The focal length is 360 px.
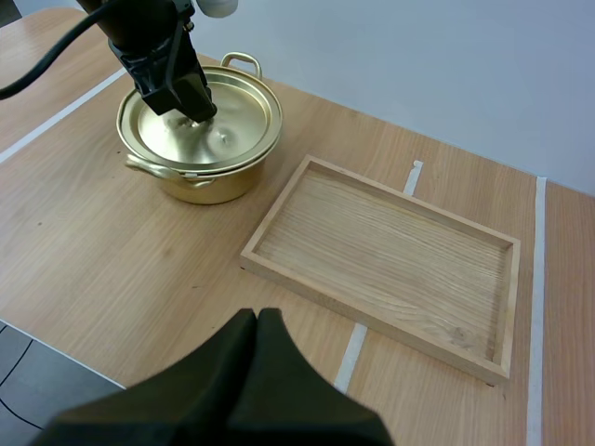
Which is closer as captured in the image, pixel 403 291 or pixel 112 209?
pixel 403 291

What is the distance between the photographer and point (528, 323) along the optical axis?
36.0 cm

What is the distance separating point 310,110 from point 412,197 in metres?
0.209

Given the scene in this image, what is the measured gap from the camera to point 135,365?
0.984ft

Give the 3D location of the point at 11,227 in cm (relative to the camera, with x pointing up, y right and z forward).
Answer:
(-0.1, -29.2, 36.2)

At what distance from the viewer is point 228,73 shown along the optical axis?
422 millimetres

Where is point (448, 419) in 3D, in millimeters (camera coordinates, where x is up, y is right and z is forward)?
(-163, 125, 301)

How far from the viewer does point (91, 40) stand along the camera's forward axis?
22.24 inches

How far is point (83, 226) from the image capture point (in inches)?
14.61

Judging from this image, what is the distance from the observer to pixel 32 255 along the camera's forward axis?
1.138ft

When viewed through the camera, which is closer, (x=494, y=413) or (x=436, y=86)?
(x=494, y=413)

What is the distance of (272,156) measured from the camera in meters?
0.458

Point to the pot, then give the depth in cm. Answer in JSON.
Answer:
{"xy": [201, 182], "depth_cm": 34.8}

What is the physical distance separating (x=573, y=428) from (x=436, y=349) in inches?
5.16

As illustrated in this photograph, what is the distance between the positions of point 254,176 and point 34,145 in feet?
0.896

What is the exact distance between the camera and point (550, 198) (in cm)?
46.6

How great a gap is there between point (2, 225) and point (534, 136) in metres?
0.615

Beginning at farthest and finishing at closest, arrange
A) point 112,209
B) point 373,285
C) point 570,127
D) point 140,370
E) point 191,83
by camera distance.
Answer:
1. point 570,127
2. point 112,209
3. point 373,285
4. point 191,83
5. point 140,370
